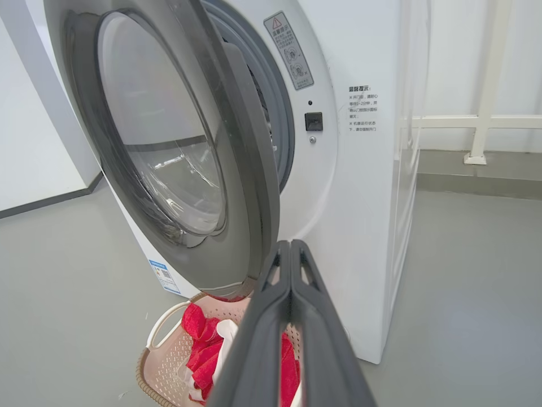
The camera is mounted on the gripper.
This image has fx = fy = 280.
| closer to camera (the spot at pixel (396, 302) vs the spot at pixel (151, 289)) | the spot at pixel (396, 302) |
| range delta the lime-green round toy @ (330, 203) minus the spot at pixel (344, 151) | not found |
| white railing in frame | yes |
